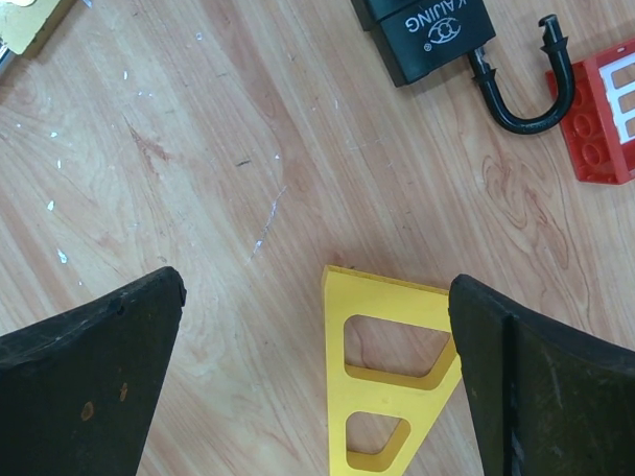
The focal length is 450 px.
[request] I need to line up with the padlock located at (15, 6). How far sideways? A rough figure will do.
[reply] It comes to 13 centimetres to the left.
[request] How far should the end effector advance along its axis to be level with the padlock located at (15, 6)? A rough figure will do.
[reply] It's 12 centimetres.
